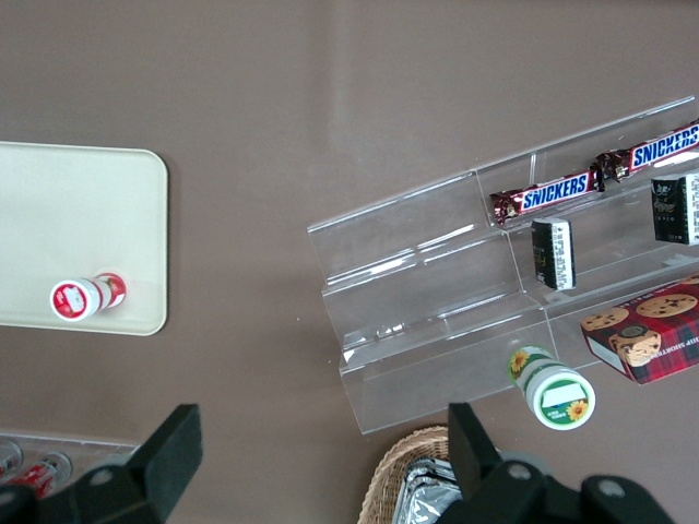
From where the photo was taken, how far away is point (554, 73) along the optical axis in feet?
1.769

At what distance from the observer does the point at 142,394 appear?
0.633m

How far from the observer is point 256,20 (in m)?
0.543

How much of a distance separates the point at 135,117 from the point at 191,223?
15.4cm

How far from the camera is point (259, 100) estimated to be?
1.832ft

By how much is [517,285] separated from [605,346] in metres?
0.179

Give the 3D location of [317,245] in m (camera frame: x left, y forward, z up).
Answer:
(0.052, 0.581, 0.018)

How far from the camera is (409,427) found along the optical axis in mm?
609

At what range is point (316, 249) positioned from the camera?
58.2 centimetres

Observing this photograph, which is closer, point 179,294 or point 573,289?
point 573,289

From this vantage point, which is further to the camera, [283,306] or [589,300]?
[283,306]

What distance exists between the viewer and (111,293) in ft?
1.876

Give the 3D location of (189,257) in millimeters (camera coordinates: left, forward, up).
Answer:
(229, 595, 2)

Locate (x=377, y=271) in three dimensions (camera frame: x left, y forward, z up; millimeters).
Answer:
(-28, 576, -17)

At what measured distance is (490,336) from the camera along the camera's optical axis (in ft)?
1.748

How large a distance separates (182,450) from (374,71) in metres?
0.514

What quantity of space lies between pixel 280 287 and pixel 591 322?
376 mm

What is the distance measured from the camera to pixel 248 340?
1.993ft

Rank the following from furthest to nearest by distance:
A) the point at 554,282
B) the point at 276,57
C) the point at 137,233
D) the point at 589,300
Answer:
the point at 137,233
the point at 276,57
the point at 589,300
the point at 554,282

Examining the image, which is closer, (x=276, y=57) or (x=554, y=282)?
(x=554, y=282)

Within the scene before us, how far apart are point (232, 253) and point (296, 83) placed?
0.784ft

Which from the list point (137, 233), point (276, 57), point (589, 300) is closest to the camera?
point (589, 300)

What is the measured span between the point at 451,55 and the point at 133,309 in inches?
21.38
